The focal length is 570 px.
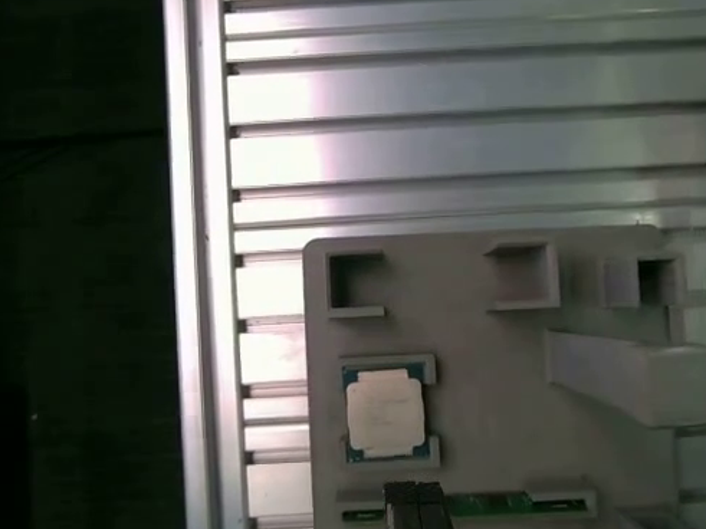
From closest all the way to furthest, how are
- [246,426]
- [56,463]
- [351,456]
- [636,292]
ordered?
1. [636,292]
2. [351,456]
3. [246,426]
4. [56,463]

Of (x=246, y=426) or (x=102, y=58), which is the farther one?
(x=102, y=58)

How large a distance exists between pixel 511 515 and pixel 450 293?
128 millimetres

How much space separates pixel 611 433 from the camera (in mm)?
330

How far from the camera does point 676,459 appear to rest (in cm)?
32.9

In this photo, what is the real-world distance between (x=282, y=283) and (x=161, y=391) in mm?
926

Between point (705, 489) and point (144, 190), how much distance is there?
3.704 feet

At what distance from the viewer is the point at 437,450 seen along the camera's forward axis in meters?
0.320

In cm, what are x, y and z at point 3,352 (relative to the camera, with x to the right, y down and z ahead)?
(-72.0, 18.3, 119.6)

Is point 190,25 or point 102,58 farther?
point 102,58

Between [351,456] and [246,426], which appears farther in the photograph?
[246,426]

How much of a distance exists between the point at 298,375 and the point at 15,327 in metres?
1.083

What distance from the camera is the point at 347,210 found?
13.90 inches

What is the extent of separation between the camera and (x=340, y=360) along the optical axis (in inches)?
13.02

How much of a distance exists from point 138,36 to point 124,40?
0.103 feet

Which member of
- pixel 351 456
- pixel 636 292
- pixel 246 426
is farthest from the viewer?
pixel 246 426

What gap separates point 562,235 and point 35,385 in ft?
3.881

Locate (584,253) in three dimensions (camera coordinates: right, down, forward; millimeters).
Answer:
(139, -6, 337)

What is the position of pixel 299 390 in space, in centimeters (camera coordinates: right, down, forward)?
(-3.2, 7.6, 34.6)

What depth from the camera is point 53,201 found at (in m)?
1.216

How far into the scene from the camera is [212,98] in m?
0.360

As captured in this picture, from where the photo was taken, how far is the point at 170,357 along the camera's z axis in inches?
46.41

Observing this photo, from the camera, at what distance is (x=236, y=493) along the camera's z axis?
1.125ft
